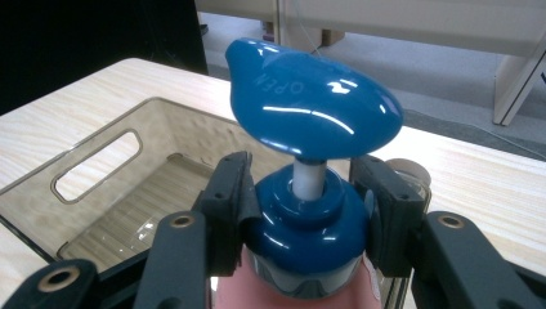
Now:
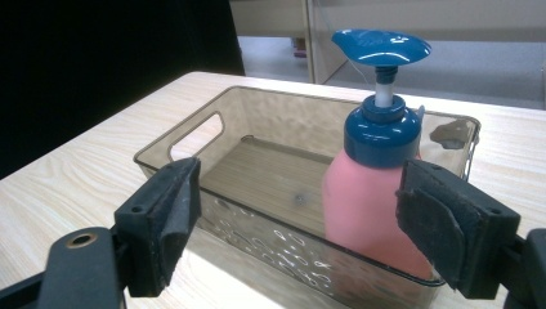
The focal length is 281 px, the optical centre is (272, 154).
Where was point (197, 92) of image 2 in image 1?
[130, 86]
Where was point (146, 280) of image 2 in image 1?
on the gripper
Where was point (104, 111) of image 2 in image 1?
[33, 88]
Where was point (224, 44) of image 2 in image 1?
[184, 21]
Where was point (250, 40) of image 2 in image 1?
[217, 17]
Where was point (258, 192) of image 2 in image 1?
hidden
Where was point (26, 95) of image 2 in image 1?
out of view
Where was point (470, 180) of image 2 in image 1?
hidden
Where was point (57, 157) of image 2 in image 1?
out of view
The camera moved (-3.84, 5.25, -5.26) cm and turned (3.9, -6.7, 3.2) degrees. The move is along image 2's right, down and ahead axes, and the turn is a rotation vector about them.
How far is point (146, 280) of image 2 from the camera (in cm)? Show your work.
In image 1: it moves with the camera, so can't triangulate
Estimated depth ≈ 6.8 cm
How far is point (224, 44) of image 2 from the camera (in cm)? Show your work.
In image 1: (184, 21)
Lens distortion: small
Without the rotation = (184, 21) rotated by (-3.9, 6.7, -3.2) degrees = (215, 51)
Disparity in x = 215 − 224 = -9 px, too small to triangulate
Estimated depth ≈ 137.1 cm
